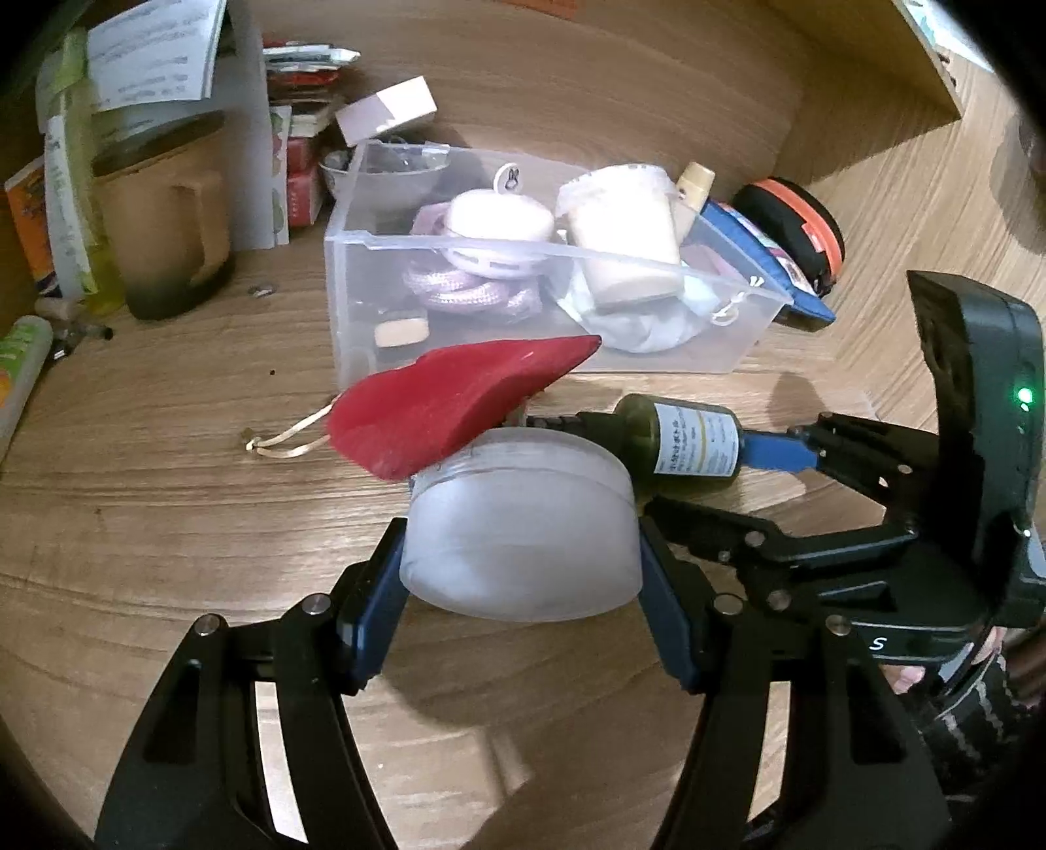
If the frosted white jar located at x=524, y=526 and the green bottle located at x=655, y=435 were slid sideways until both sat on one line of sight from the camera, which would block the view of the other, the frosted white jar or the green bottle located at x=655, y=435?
the frosted white jar
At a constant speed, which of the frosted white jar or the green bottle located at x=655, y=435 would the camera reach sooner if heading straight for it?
the frosted white jar
